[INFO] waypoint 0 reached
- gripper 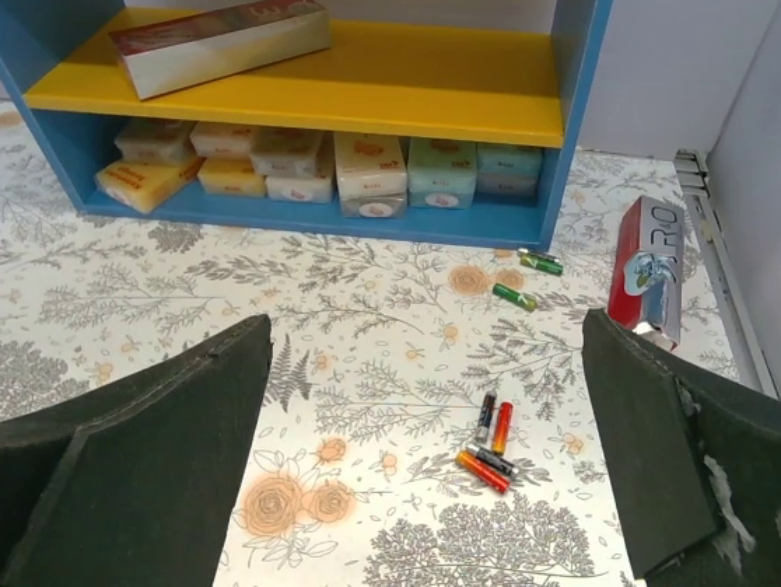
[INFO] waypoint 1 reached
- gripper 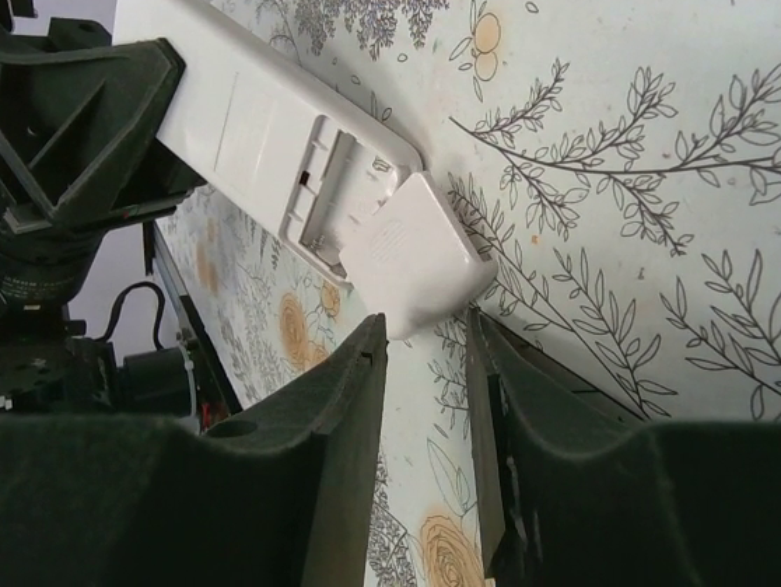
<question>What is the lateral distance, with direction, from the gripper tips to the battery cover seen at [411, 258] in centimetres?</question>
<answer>left: 0.5cm</answer>
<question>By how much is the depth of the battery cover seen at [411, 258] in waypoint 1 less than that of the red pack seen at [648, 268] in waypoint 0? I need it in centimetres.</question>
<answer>35.0cm</answer>
